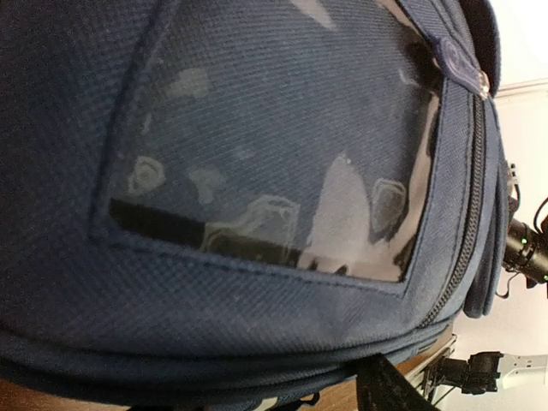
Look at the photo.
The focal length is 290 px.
Determine whether the point at column 325, row 19 is positioned at a distance of less than 26 mm from the camera.
Options: No | Yes
No
which one closer to camera, the point at column 515, row 142 or the point at column 285, row 206?
Options: the point at column 285, row 206 | the point at column 515, row 142
the point at column 285, row 206
What distance separates the point at column 383, row 151 from the camera?
Options: 156 mm | 79 mm
79 mm
Check: the point at column 252, row 271 nearer than 80 mm to camera?
Options: No | Yes
Yes
